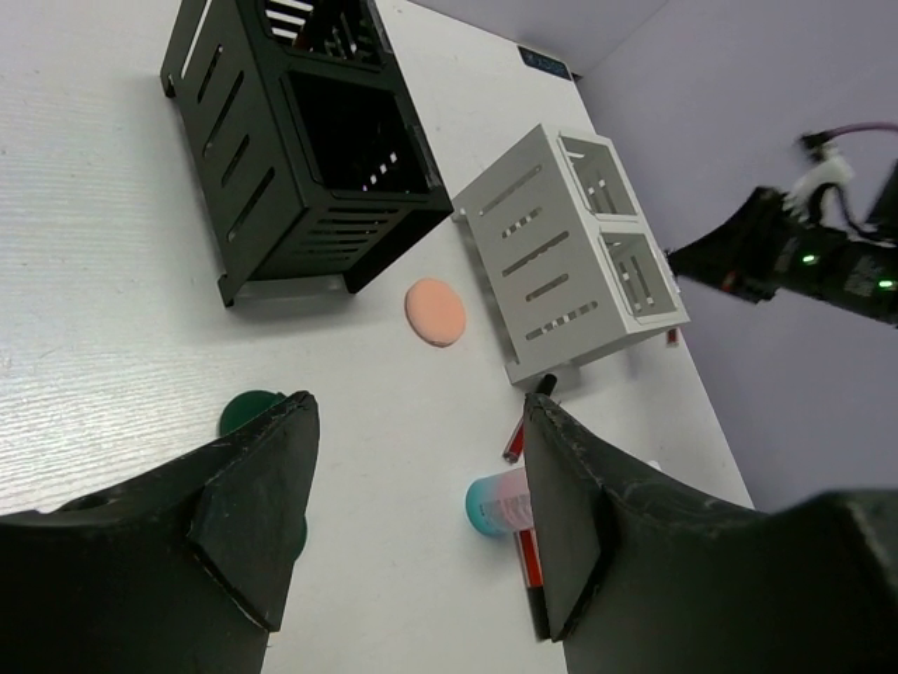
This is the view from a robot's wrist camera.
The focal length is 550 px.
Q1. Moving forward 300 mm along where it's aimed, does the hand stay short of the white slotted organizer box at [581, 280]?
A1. No

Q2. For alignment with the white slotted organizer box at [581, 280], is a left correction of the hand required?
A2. No

